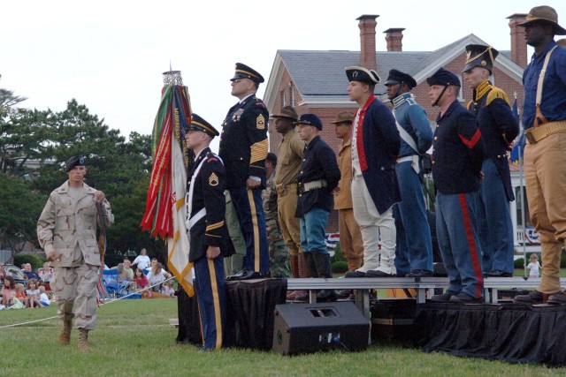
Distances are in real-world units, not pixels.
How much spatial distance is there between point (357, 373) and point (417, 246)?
7.95ft

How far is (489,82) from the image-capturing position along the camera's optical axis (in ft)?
30.6

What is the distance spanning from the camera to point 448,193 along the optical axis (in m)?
8.50

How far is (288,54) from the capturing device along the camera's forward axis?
47.8 m

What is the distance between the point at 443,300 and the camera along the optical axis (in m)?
8.76

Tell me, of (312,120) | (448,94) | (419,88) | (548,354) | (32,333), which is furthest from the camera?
(419,88)

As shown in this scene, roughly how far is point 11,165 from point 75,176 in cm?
4852

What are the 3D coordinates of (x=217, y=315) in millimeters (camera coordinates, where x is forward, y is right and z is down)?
(9320, -647, 1267)

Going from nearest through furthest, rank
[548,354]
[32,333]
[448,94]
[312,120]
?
[548,354], [448,94], [312,120], [32,333]

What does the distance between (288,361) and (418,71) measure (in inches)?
1561

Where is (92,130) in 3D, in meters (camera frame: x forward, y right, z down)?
(59.59, -12.12, -3.71)

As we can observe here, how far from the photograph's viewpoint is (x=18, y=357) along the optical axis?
9.29m

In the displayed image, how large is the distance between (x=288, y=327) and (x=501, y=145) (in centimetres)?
286

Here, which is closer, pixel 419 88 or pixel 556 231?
pixel 556 231

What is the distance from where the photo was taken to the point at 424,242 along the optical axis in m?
9.37

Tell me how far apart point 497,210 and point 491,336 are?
1688 mm

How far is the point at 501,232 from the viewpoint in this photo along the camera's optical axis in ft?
30.3

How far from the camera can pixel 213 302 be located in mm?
9336

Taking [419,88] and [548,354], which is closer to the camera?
[548,354]

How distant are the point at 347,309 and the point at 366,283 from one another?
32cm

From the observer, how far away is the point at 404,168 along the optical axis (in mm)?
9602

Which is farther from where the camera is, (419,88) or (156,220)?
(419,88)

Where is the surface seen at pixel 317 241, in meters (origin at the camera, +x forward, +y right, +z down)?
(10.23, 0.38, 0.58)
